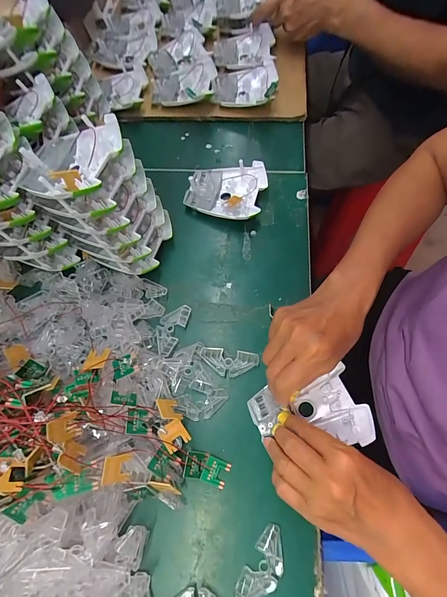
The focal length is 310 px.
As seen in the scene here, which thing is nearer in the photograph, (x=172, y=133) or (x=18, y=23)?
(x=18, y=23)

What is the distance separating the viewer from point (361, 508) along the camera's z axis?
0.696 ft

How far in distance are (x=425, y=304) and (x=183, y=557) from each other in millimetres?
381

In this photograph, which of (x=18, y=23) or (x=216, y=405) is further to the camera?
(x=18, y=23)

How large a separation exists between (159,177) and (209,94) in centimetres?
17.1

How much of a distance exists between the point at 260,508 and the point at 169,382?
0.519ft

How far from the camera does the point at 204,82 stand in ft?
1.831

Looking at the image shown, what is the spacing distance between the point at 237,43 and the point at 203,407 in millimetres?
682

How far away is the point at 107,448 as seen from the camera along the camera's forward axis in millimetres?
284

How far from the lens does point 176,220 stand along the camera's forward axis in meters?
0.457

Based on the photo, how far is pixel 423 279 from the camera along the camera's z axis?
415 millimetres

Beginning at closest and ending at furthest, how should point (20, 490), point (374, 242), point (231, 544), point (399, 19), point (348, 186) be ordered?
1. point (20, 490)
2. point (231, 544)
3. point (374, 242)
4. point (399, 19)
5. point (348, 186)

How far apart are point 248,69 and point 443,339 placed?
54.5cm

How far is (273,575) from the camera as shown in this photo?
25.4cm

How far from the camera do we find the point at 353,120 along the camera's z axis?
2.312 ft

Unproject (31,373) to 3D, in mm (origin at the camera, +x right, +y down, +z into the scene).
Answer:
(-205, 82, 327)

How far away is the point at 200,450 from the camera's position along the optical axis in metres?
0.308

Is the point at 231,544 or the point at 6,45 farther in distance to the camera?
the point at 6,45

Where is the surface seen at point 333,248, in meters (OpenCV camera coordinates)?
(0.308, -0.132, 0.863)

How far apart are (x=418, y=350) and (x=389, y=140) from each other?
0.541 metres

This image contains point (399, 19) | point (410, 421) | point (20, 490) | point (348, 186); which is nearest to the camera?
point (20, 490)

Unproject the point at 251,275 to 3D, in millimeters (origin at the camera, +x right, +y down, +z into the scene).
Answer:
(37, -28, 408)

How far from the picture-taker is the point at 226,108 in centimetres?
54.3
